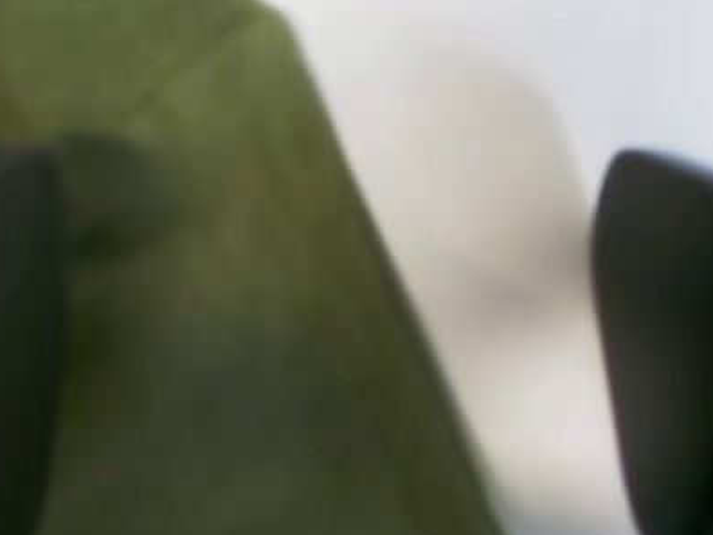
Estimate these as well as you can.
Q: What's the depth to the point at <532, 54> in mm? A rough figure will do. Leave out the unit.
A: 130
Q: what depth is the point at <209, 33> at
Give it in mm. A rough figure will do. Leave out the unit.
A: 135
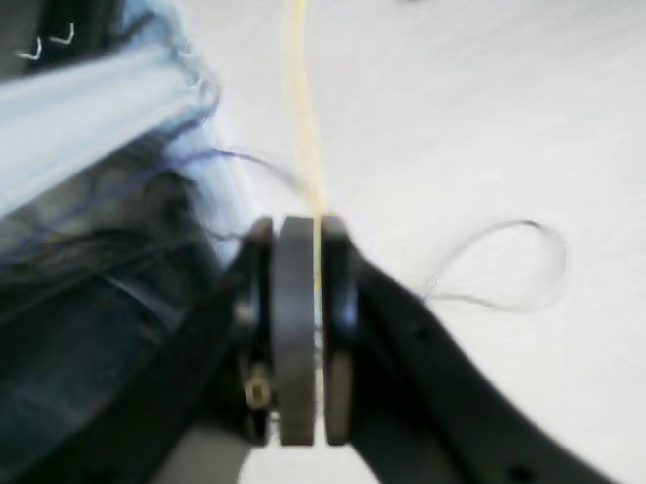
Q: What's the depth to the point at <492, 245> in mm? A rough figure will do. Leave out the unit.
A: 356
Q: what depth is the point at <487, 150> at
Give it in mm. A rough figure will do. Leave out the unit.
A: 339
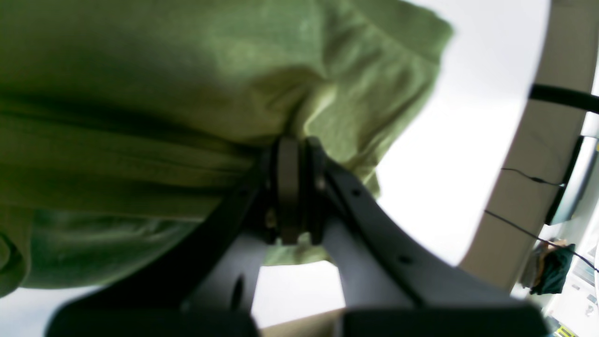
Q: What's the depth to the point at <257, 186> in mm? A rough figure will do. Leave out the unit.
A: 87
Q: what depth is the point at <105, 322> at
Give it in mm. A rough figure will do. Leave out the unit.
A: 38
